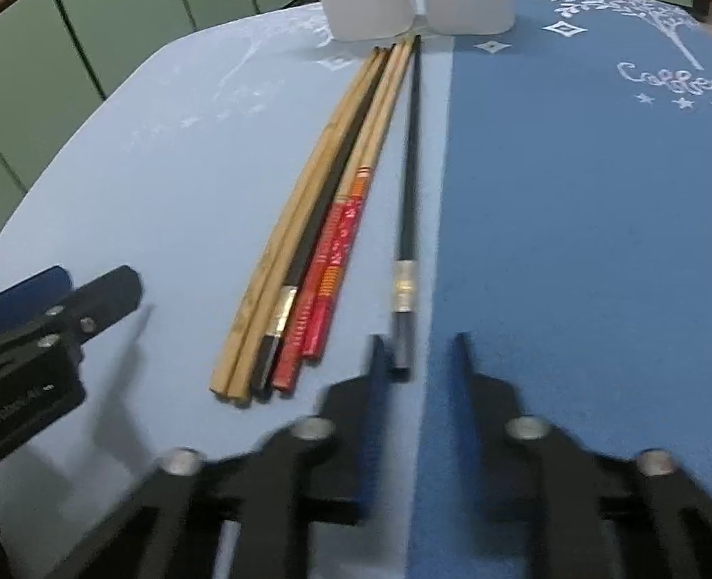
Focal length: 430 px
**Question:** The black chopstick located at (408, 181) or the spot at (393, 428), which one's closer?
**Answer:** spot at (393, 428)

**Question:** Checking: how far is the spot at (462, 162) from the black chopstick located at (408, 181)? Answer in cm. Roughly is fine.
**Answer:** 3

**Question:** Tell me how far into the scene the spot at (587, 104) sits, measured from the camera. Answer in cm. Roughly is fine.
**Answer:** 18

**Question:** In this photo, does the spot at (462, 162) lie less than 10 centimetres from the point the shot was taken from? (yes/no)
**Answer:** no

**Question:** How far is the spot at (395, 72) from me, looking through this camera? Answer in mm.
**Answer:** 223

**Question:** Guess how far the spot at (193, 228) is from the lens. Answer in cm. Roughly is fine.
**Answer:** 19

